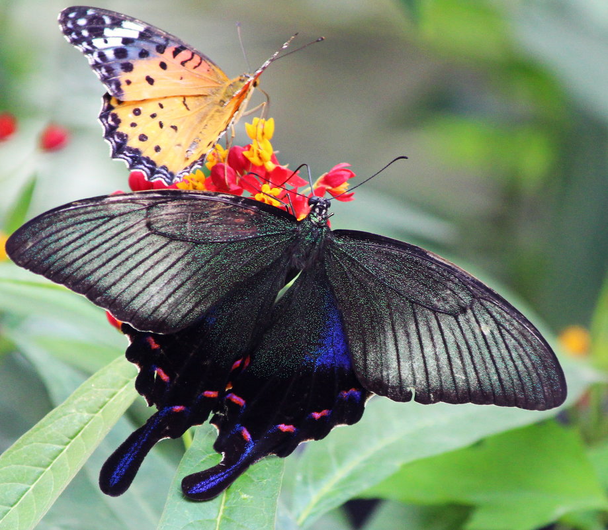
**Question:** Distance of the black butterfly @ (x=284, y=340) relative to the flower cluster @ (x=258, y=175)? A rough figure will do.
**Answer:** 0.03 m

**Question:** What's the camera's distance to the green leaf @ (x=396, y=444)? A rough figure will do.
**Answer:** 0.19 m

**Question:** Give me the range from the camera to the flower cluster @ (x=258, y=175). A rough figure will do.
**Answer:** 0.18 m

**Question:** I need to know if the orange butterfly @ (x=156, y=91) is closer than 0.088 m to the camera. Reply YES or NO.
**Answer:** NO

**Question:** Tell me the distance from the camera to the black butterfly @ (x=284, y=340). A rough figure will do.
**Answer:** 0.18 m

